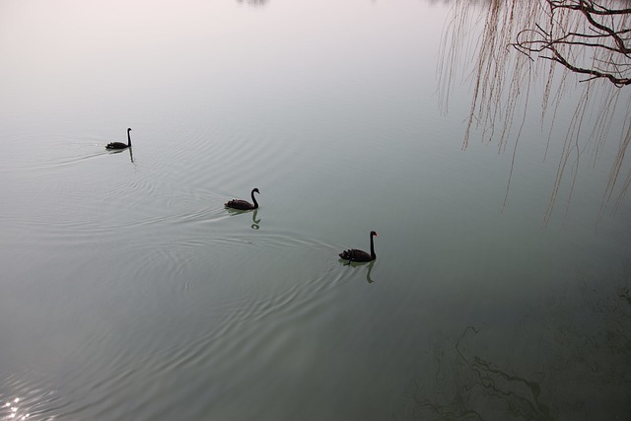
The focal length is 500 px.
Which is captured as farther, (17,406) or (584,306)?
(584,306)

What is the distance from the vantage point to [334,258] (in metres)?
6.90

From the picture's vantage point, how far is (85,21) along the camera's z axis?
72.8 feet

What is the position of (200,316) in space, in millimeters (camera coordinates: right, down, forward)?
(-1323, 1226, 5742)

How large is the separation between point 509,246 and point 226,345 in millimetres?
4126

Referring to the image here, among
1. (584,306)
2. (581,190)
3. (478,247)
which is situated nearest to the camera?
(584,306)

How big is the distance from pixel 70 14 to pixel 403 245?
23.1 meters

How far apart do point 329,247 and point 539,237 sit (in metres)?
3.03

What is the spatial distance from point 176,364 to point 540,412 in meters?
3.50

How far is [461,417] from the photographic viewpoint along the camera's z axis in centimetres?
448

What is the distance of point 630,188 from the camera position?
27.6ft

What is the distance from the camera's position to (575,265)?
21.4ft

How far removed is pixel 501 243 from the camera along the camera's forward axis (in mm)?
7070

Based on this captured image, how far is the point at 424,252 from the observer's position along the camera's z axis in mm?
6883

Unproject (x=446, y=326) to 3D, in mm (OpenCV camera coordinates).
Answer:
(1448, 1290, 5527)

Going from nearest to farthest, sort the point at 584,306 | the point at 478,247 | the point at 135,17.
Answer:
the point at 584,306 < the point at 478,247 < the point at 135,17

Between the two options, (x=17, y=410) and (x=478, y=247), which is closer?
(x=17, y=410)

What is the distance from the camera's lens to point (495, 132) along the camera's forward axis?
10.6m

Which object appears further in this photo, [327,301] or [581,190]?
[581,190]

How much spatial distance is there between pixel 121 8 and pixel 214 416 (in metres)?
25.7

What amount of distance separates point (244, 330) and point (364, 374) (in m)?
1.43

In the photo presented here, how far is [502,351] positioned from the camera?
17.0ft

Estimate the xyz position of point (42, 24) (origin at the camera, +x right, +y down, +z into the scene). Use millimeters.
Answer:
(-11711, -8005, 21422)
